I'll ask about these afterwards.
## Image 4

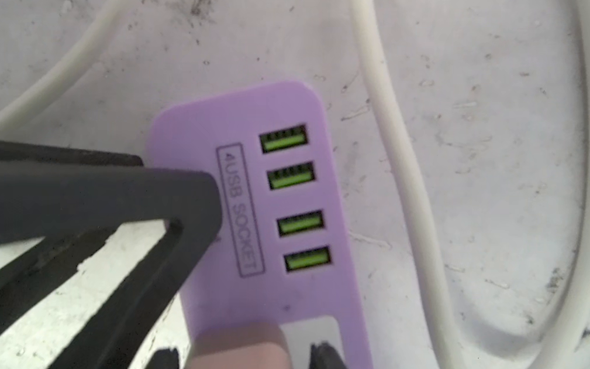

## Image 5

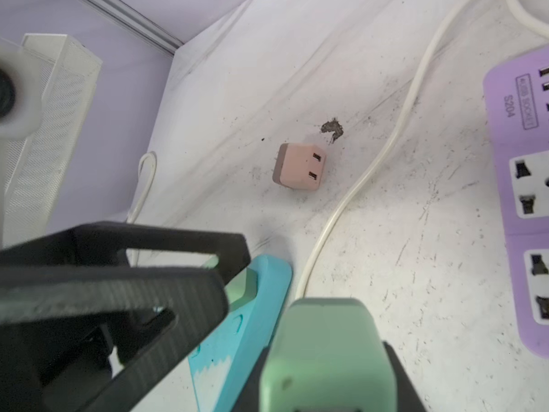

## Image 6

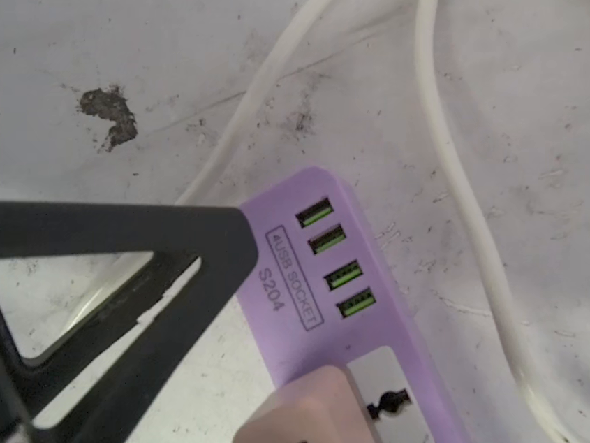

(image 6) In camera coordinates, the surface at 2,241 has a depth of 9.0 cm.
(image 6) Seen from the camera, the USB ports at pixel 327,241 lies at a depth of 15.8 cm.
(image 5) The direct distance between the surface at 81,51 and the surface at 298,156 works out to 45.9 cm.
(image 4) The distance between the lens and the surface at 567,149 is 15.4 cm.
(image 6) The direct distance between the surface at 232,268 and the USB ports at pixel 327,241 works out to 4.4 cm.
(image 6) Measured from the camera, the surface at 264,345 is 16.1 cm away.
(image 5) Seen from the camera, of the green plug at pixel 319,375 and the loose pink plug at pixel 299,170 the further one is the loose pink plug.
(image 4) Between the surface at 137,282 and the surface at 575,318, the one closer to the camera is the surface at 137,282.
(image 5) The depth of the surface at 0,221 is 14.9 cm.
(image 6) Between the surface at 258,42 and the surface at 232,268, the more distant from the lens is the surface at 258,42.
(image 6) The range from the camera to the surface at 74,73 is 22.5 cm.
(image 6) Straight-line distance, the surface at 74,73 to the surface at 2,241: 15.8 cm.
